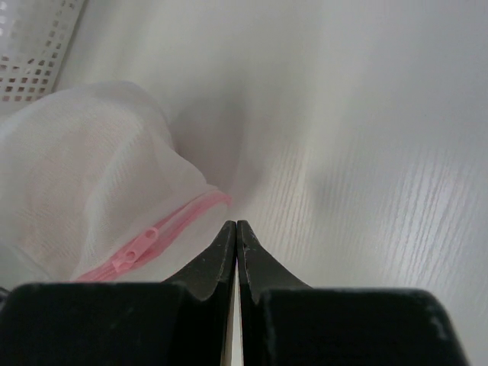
1. From the middle of the image, which direction, left or right, should a sideways sweep go so that it reaches the border having never met the laundry bag @ column 99, row 192?
1: left
2: right
2
2. Which side edge, right or left, would the white perforated basket @ column 36, row 27 leave the frame through if it took the longest horizontal path out?
1: left
2: right
2
